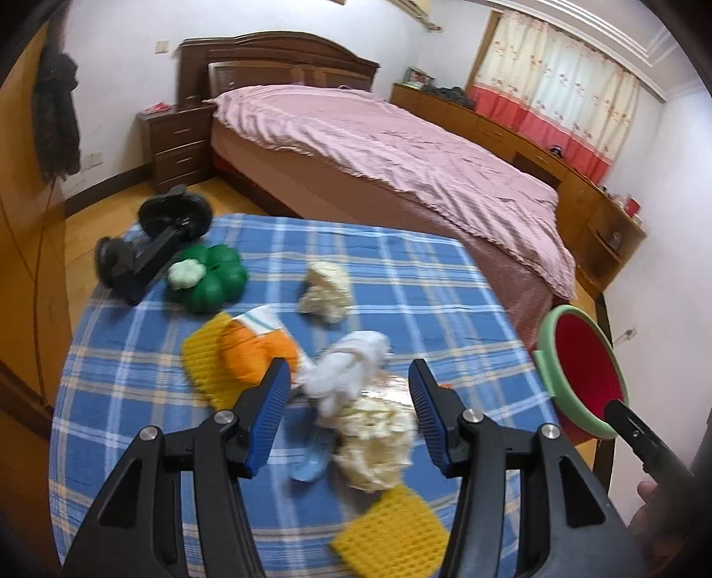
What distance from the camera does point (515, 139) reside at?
2.207 metres

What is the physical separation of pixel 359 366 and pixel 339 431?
52 mm

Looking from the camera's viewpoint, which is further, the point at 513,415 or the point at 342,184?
the point at 342,184

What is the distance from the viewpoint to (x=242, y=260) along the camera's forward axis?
1.040 feet

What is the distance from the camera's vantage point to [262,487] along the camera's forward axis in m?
0.161

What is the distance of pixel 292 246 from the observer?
35.7 centimetres

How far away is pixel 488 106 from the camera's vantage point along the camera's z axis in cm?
229.0

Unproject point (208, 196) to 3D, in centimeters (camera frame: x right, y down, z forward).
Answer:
(-84.0, -56.5, 135.8)

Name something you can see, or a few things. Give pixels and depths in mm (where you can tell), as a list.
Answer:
- bed (400, 146)
- green toy (208, 277): 252 mm
- table (134, 355): 197 mm
- bluish scrap (311, 462): 179 mm
- cream wad (378, 440): 169 mm
- orange bag (255, 347): 187 mm

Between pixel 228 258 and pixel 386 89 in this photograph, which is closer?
pixel 228 258

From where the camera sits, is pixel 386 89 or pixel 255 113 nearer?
pixel 255 113

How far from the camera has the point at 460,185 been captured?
86.9 centimetres

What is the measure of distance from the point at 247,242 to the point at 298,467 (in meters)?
0.279

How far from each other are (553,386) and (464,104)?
326.6cm

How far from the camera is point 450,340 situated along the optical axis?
0.999 feet

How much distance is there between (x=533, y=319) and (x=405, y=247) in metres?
0.606

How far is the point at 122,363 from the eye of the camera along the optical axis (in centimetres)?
18.7

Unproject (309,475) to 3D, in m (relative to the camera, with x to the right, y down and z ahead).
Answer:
(-0.032, 0.132, 0.165)
